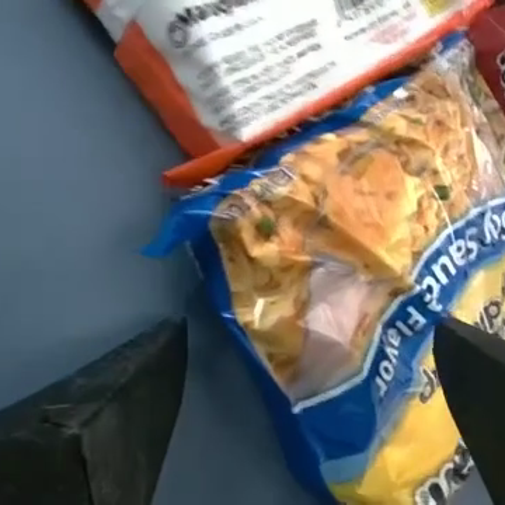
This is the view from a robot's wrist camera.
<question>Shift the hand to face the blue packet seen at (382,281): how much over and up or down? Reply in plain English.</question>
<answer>0.017 m to the right and 0.012 m up should do it.</answer>
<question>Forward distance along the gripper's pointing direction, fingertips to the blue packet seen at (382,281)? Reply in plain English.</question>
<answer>0.006 m ahead.</answer>
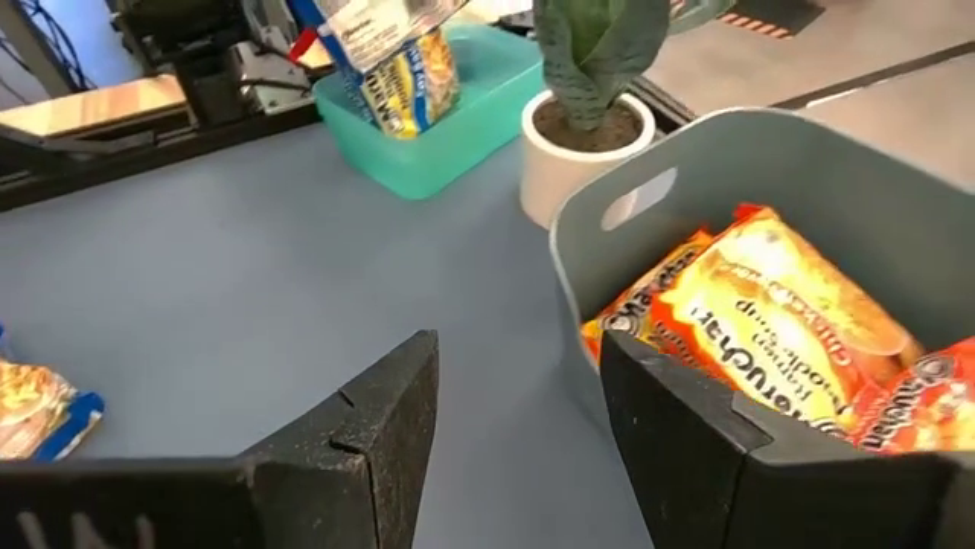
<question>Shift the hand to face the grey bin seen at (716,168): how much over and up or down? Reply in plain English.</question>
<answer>0.125 m to the right and 0.012 m up should do it.</answer>
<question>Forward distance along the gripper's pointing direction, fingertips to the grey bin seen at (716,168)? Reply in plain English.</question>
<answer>0.198 m ahead.</answer>
